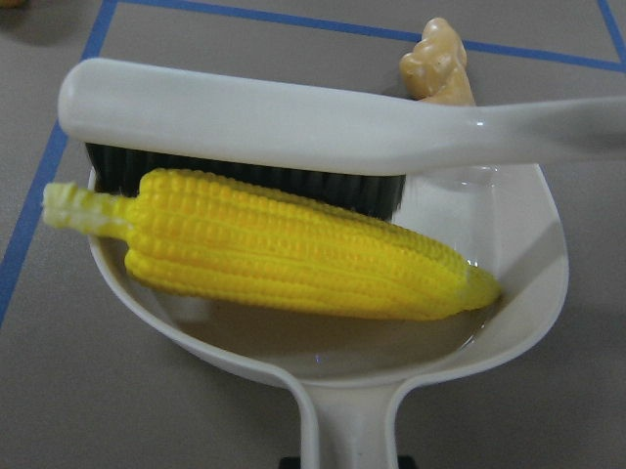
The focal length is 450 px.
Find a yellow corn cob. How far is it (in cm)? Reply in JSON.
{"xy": [205, 234], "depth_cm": 16.0}
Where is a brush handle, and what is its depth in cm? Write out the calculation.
Pixel: (115, 103)
Edges: (338, 172), (344, 91)
Apparent size = √((344 - 338)² + (172 - 91)²) = 81 px
Real size ≈ 2.8 cm
Distance = focal length × real size / apparent size = 450 × 2.8 / 81 = 15.6 cm
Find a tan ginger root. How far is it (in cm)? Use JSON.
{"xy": [433, 73], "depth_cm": 28.8}
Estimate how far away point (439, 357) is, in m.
0.222
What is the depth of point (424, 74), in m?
0.288
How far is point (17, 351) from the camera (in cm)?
20.7
